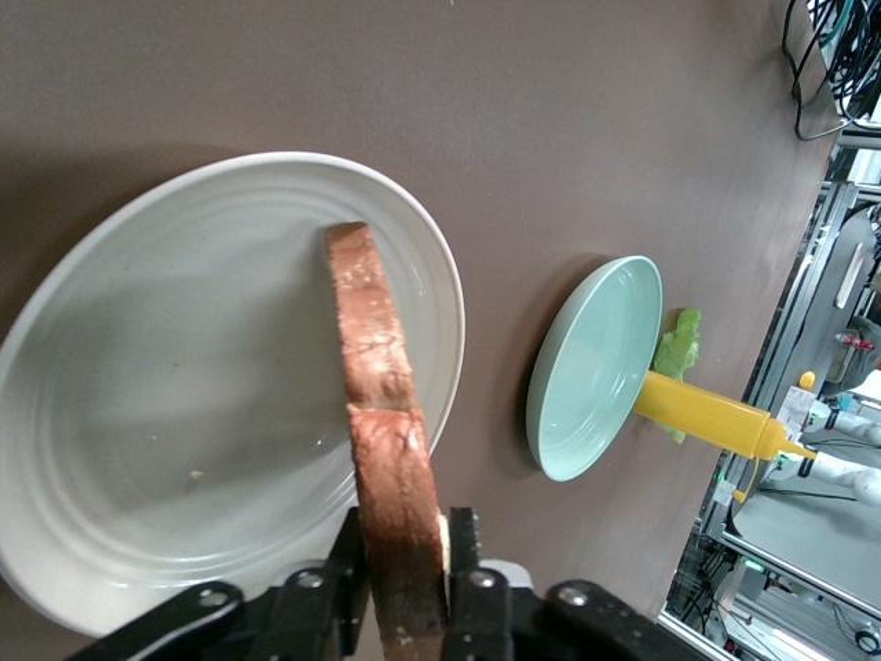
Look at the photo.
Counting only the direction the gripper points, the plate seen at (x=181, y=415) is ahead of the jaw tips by 1.5 inches.
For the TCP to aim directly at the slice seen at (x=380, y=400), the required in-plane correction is 0.3 inches left and 1.8 inches up.
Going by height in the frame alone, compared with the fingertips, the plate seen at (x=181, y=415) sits higher.
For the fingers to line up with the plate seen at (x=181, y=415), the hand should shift 3.5 inches left.
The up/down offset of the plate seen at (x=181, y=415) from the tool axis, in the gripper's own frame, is 1.2 inches up.
